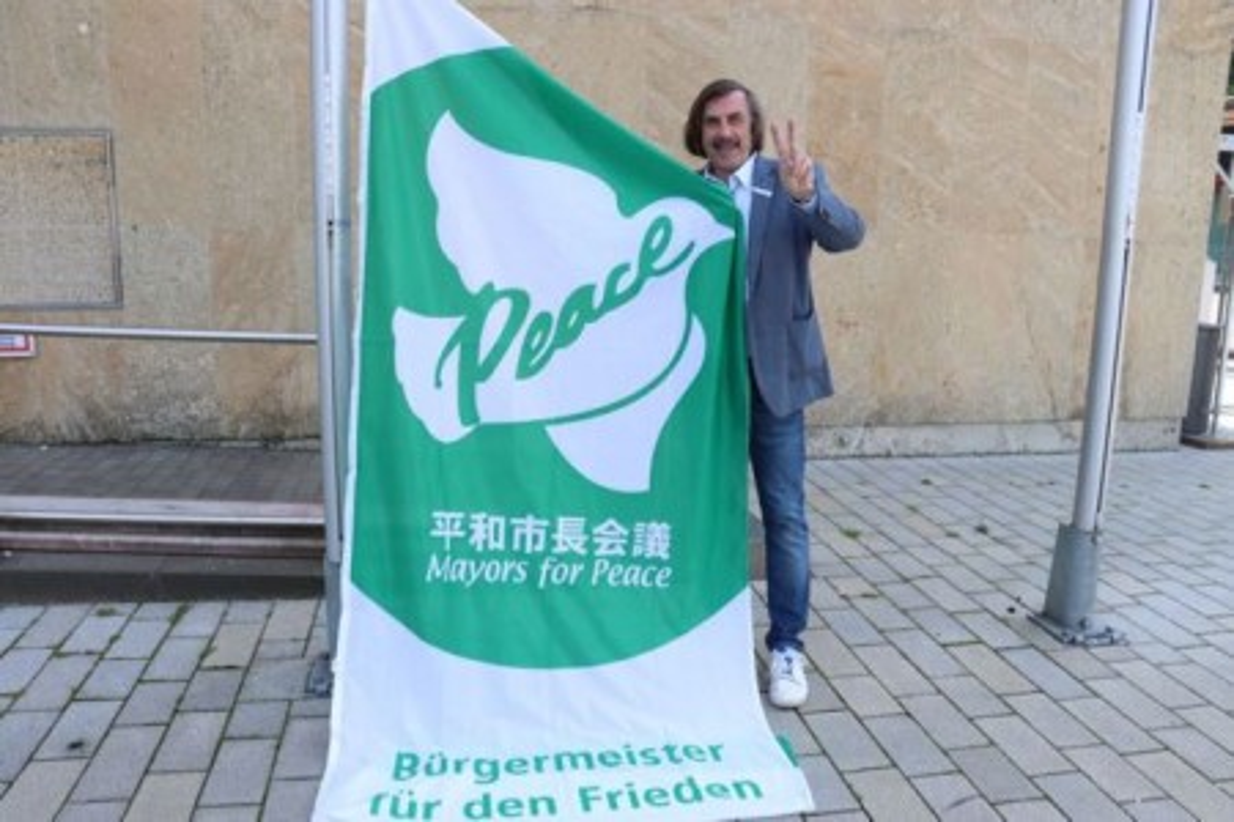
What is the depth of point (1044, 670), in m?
3.527
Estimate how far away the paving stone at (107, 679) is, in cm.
327.3
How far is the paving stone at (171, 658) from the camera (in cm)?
343.5
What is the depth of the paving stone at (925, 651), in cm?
366.4
